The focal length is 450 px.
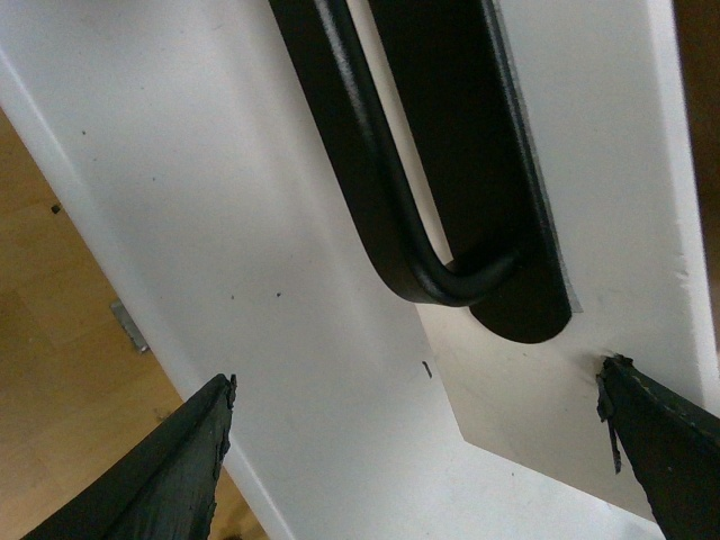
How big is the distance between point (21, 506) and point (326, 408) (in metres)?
0.852

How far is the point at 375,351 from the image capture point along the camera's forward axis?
287 millimetres

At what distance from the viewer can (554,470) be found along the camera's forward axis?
0.129 m

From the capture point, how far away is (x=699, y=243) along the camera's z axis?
0.262 feet

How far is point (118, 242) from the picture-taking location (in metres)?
0.198

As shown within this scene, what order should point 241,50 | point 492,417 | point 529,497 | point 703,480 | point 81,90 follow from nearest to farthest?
point 703,480 → point 492,417 → point 81,90 → point 241,50 → point 529,497

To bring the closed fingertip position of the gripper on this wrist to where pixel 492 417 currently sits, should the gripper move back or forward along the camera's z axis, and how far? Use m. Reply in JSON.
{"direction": "forward", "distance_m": 0.039}

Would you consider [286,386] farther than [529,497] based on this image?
No

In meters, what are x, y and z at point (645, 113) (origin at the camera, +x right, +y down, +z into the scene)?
(0.048, -0.027, 0.075)

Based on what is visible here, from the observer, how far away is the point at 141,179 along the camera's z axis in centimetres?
20.4

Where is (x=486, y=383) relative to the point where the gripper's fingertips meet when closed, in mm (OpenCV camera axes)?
(29, 9, 32)

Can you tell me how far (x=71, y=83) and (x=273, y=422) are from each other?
0.187m

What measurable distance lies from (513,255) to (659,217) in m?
0.028

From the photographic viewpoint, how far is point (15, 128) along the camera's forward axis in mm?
180

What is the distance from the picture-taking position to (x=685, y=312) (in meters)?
0.084

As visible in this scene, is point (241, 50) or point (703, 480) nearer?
point (703, 480)

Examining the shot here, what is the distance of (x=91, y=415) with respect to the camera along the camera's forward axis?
84.0cm

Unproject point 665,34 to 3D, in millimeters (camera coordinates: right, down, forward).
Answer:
(48, -38, 69)

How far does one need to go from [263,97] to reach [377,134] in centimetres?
18.1

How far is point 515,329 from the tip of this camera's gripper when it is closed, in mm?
33

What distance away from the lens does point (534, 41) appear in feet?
0.268

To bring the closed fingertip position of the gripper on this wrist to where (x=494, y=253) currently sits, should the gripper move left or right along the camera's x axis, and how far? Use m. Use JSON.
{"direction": "right", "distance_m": 0.022}

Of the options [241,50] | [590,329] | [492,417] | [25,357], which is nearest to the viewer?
[590,329]

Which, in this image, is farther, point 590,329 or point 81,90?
point 81,90

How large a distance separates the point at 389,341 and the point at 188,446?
0.222 m

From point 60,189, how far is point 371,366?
0.190 metres

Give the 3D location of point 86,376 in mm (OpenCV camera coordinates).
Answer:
(-519, 191, 839)
